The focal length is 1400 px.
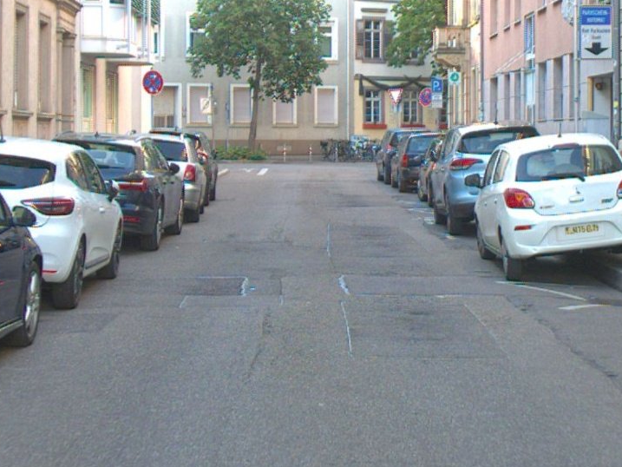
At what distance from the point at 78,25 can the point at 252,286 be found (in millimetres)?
21771

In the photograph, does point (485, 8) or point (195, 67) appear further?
point (195, 67)

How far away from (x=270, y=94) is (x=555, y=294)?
199 ft

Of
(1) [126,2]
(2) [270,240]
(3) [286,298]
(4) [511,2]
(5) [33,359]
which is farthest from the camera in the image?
(4) [511,2]

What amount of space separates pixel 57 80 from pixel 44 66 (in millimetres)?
915

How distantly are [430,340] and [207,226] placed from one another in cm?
1384

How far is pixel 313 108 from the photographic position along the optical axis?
79646mm

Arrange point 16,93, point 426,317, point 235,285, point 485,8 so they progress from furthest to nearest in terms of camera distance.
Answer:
1. point 485,8
2. point 16,93
3. point 235,285
4. point 426,317

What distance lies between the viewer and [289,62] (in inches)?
2775

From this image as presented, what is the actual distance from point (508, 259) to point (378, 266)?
2.14m

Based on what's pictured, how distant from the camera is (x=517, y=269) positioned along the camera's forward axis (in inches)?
608

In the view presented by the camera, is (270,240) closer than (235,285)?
No

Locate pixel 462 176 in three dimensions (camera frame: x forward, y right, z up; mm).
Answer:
(21469, 2330, 835)

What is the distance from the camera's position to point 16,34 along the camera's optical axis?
28015 millimetres

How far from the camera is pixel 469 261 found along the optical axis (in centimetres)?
1748

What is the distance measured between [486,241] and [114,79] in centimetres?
2649

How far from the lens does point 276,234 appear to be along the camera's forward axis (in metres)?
22.0

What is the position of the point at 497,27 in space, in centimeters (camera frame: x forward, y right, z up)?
(4575, 617, 648)

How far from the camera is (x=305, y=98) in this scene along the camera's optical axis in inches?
3125

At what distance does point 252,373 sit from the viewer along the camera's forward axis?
9266mm

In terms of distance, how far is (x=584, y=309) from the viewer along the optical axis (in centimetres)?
1287

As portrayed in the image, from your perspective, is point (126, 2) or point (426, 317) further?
point (126, 2)

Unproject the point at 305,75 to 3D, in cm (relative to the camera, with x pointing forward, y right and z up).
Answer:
(7254, -26, 779)
